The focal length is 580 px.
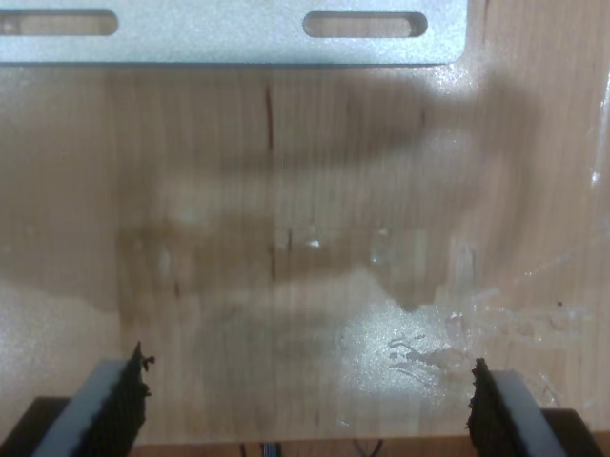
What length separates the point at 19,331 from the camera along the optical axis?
0.174 meters

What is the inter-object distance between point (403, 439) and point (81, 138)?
13.5cm

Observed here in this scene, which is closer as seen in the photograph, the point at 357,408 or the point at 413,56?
the point at 413,56

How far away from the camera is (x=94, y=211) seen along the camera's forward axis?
16.8 centimetres

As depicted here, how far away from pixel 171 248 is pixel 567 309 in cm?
12.3

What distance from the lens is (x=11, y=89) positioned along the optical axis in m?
0.159

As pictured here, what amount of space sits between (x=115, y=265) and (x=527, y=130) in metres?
0.126

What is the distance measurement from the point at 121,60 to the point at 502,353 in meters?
0.142

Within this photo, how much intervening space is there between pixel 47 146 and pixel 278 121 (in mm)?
65

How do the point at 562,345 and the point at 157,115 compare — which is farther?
the point at 562,345

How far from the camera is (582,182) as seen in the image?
0.568 ft

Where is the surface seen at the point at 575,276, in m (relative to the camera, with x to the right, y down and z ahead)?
(0.081, 0.015, 0.180)

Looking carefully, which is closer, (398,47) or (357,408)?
(398,47)

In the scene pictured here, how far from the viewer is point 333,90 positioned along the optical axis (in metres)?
0.163

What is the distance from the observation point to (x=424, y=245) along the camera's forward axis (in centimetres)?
17.5

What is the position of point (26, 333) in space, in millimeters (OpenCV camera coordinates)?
(-85, 32, 175)

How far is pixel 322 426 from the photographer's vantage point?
185 millimetres

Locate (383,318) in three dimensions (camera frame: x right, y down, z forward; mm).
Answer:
(22, 28, 179)

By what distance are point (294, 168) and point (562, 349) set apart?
0.103 meters

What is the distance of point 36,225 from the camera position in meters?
0.168

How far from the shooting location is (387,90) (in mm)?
164
